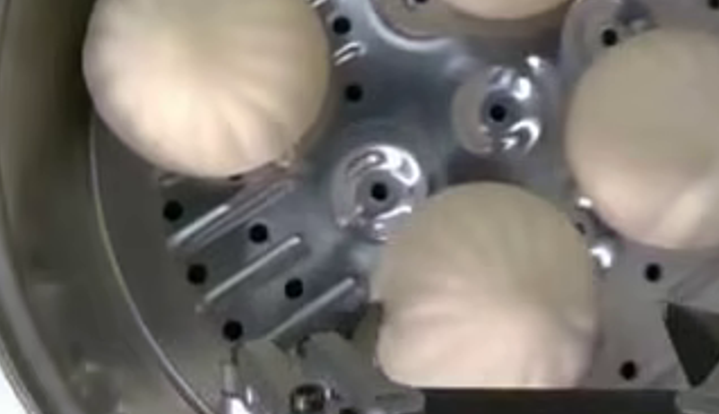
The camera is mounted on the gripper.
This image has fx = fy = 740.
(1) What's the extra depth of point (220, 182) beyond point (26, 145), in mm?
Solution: I'd say 41 millimetres.
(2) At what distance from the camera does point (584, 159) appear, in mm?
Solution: Roughly 239 millimetres.
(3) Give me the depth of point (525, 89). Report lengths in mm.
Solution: Around 261 millimetres.
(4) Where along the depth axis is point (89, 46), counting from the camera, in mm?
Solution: Depth: 245 millimetres.
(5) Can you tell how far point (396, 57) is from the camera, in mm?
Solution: 267 millimetres.
